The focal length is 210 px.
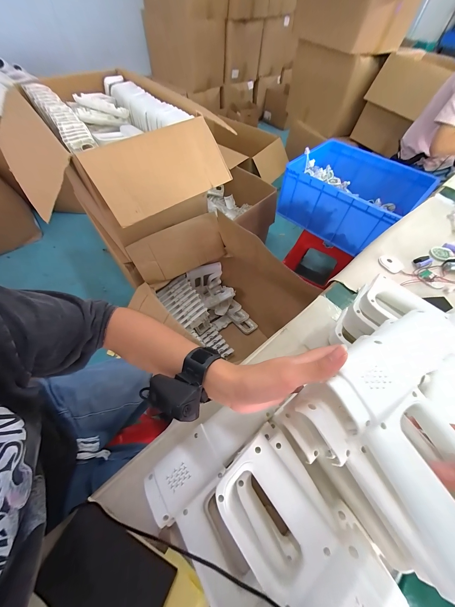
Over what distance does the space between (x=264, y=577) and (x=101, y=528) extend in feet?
0.790

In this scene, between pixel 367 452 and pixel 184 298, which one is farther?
pixel 184 298

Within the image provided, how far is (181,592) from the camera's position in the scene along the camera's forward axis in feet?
0.872

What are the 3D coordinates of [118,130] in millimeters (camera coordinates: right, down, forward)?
(-441, -704, 860)

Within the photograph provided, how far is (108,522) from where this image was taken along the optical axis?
30.5 cm

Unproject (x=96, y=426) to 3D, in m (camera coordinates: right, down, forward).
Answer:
(-0.324, 0.305, 0.523)

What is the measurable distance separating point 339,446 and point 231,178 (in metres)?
0.798

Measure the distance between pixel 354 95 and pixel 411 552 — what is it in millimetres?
2167

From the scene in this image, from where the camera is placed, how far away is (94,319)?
30.4 centimetres

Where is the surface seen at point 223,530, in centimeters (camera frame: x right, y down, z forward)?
(-0.6, 31.6, 29.4)

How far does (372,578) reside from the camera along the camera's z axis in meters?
0.189

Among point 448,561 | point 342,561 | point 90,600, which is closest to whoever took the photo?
point 448,561

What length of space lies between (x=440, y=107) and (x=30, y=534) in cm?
165.7

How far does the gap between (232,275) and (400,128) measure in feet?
5.053

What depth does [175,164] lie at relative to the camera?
0.649 meters

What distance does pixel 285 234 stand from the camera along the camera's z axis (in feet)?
5.657

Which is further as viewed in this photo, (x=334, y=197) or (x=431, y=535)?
(x=334, y=197)

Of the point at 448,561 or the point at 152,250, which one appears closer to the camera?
the point at 448,561

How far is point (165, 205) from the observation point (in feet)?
2.161

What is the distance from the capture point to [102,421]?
20.78 inches

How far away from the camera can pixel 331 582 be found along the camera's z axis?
0.631 feet

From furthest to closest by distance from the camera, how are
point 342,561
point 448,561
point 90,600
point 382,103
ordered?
1. point 382,103
2. point 90,600
3. point 342,561
4. point 448,561

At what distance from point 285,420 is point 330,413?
8.0 cm
